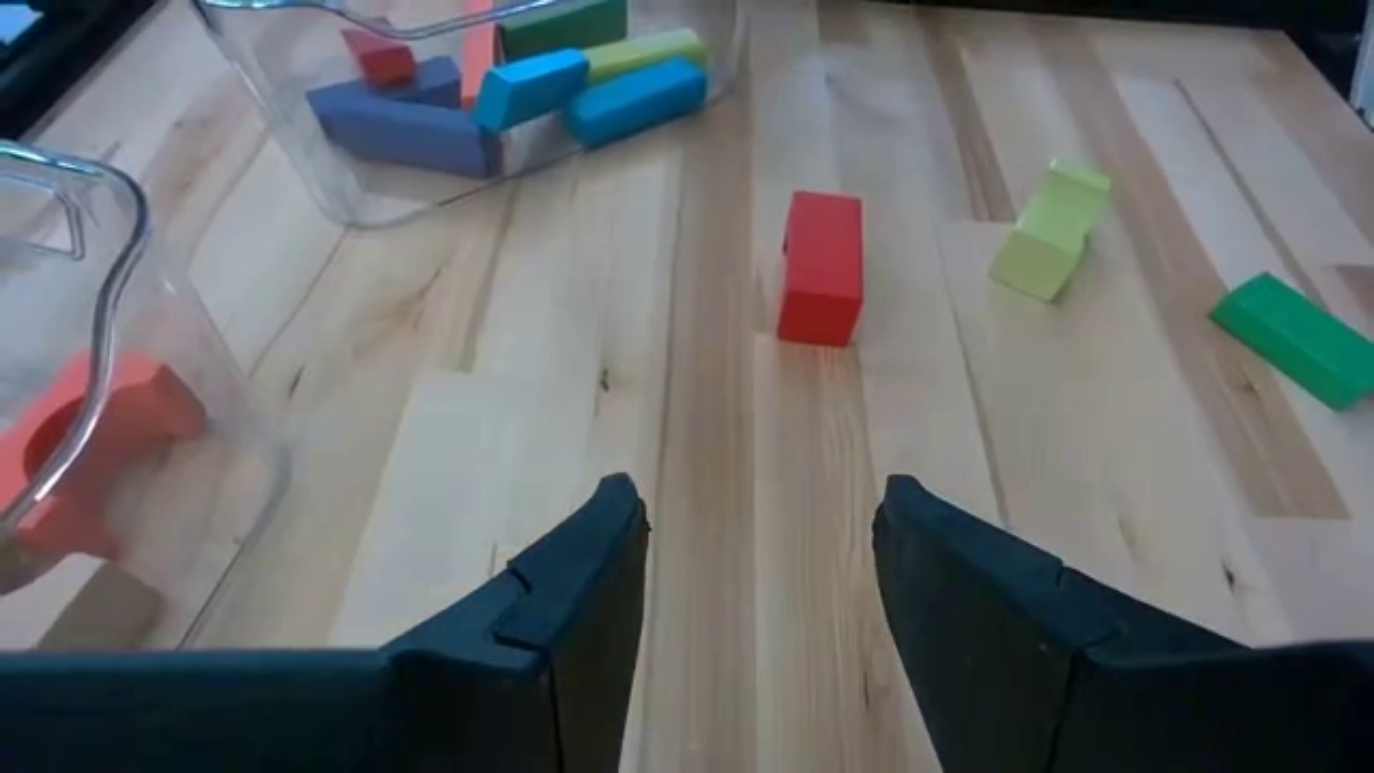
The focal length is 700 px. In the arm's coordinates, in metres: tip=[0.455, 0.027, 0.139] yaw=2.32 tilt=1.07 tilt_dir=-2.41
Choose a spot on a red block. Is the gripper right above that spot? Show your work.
Red block: at (816, 265)
Where the gripper would land: (721, 737)
Gap right in the image ≈ 0.040 m
Gap up in the image ≈ 0.161 m
Image right, in the arm's axes = (cos(yaw), sin(yaw)) = (cos(2.32), sin(2.32)) = (-0.681, 0.732)
Image up, in the arm's axes = (-sin(yaw), cos(yaw)) = (-0.732, -0.681)
Move = gap right * image right + gap up * image up = 0.040 * (-0.681, 0.732) + 0.161 * (-0.732, -0.681) = (-0.145, -0.080) m
Goal = tip + move = (0.455, 0.027) + (-0.145, -0.080) = (0.310, -0.053) m
Distance to move = sqrt((-0.145)^2 + (-0.080)^2) = 0.166 m
Lined up (within 0.02 m)? 0.166 >= 0.02, so no
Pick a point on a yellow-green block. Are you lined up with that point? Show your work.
Yellow-green block: at (1053, 230)
Where the gripper would land: (721, 737)
Gap right in the image ≈ 0.148 m
Gap up in the image ≈ 0.193 m
Image right, in the arm's axes = (cos(yaw), sin(yaw)) = (cos(2.32), sin(2.32)) = (-0.681, 0.732)
Image up, in the arm's axes = (-sin(yaw), cos(yaw)) = (-0.732, -0.681)
Move = gap right * image right + gap up * image up = 0.148 * (-0.681, 0.732) + 0.193 * (-0.732, -0.681) = (-0.242, -0.023) m
Goal = tip + move = (0.455, 0.027) + (-0.242, -0.023) = (0.213, 0.004) m
Distance to move = sqrt((-0.242)^2 + (-0.023)^2) = 0.243 m
Lined up (within 0.02 m)? 0.243 >= 0.02, so no
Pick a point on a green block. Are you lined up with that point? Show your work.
Green block: at (1293, 338)
Where the gripper would land: (721, 737)
Gap right in the image ≈ 0.241 m
Gap up in the image ≈ 0.146 m
Image right, in the arm's axes = (cos(yaw), sin(yaw)) = (cos(2.32), sin(2.32)) = (-0.681, 0.732)
Image up, in the arm's axes = (-sin(yaw), cos(yaw)) = (-0.732, -0.681)
Move = gap right * image right + gap up * image up = 0.241 * (-0.681, 0.732) + 0.146 * (-0.732, -0.681) = (-0.271, 0.077) m
Goal = tip + move = (0.455, 0.027) + (-0.271, 0.077) = (0.184, 0.104) m
Distance to move = sqrt((-0.271)^2 + 0.077^2) = 0.282 m
Lined up (within 0.02 m)? 0.282 >= 0.02, so no
